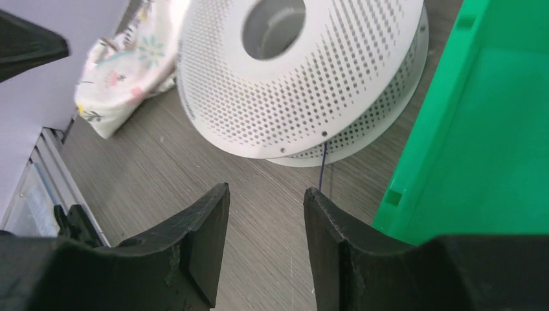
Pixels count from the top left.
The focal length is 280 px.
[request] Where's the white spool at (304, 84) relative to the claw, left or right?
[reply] Right.
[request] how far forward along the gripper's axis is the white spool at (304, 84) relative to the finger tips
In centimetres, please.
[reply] 7.3 cm.
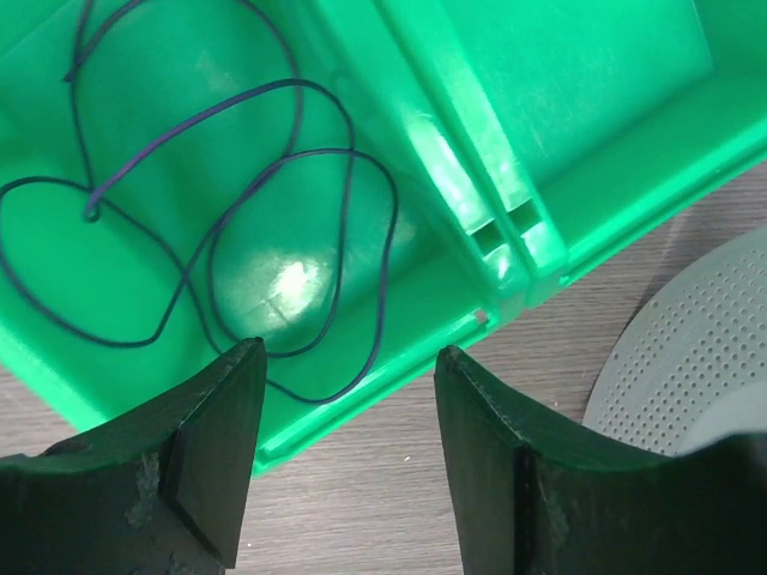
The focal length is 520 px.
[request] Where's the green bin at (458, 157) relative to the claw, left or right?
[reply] Right.
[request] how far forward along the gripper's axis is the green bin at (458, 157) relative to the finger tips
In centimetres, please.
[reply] 1.8 cm.
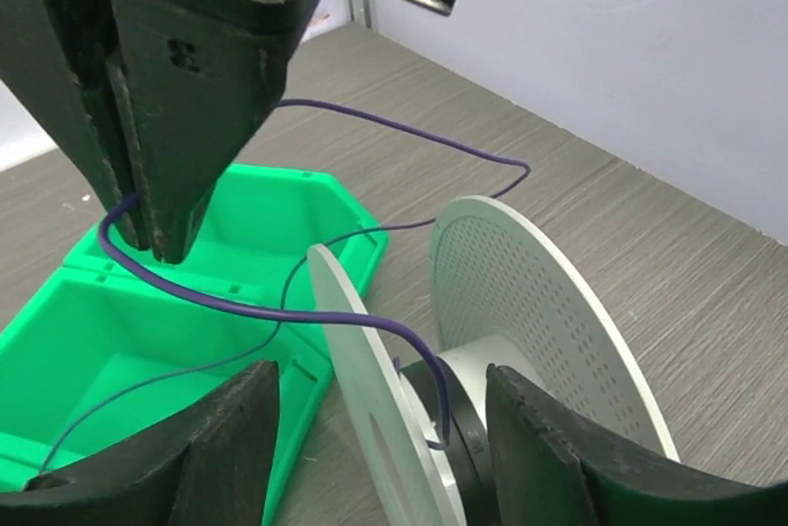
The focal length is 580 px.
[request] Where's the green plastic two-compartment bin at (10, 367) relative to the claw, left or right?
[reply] Left.
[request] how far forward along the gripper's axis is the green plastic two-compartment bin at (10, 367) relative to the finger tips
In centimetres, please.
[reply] 10.7 cm.
